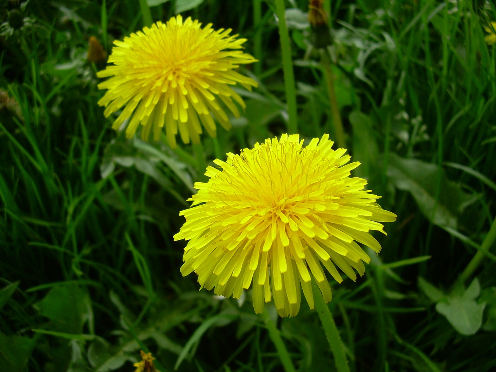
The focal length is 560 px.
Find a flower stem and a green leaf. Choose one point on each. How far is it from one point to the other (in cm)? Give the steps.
Flower stem: pixel (332, 99), depth ≈ 17.7 cm
Green leaf: pixel (427, 190), depth ≈ 16.4 cm
Gap across the image ≈ 3.9 cm
Depth gap = 17.7 - 16.4 = 1.3 cm
Distance = √(gap across the image² + depth gap²) = √(3.9² + 1.3²) = 4.1 cm
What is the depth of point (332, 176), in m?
0.121
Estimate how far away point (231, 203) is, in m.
0.120
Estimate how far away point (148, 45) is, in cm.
15.5
